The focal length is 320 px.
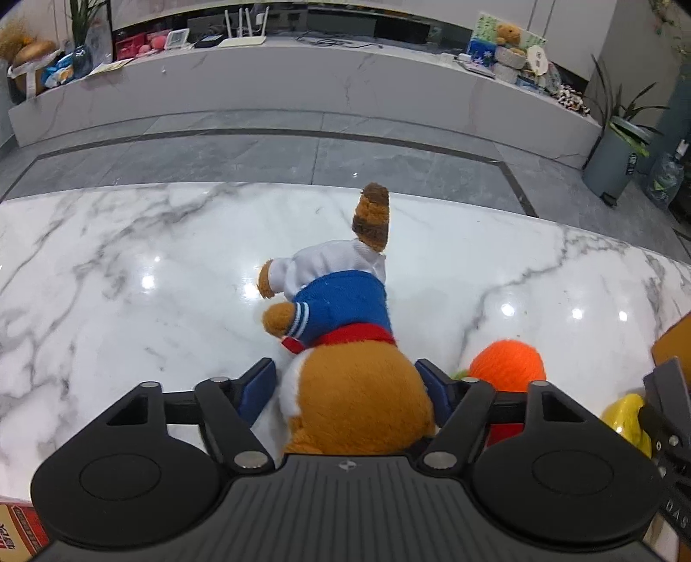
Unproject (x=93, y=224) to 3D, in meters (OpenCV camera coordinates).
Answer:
(-0.216, -0.056, 0.209)

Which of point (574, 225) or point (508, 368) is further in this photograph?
point (574, 225)

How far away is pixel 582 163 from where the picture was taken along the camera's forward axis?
1.31 m

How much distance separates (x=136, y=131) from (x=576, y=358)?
5.178 feet

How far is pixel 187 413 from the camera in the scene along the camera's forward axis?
86 millimetres

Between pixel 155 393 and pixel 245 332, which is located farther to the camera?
pixel 245 332

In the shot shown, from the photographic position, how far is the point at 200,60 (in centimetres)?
97.0

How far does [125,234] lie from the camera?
206 millimetres

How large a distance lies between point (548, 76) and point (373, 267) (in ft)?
5.70

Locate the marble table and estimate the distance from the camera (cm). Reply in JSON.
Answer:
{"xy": [130, 268], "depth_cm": 18.8}

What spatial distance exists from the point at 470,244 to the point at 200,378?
20.9cm

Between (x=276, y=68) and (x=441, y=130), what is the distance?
0.75 metres

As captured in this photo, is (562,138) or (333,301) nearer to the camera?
(333,301)

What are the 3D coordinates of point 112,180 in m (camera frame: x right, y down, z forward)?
(-0.816, -0.382, 0.861)

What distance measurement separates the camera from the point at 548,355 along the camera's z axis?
185mm

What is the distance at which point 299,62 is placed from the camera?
1.03m

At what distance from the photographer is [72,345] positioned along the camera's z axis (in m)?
0.15

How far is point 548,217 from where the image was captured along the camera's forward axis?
995 millimetres

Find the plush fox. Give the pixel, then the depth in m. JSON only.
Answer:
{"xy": [346, 359], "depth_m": 0.108}
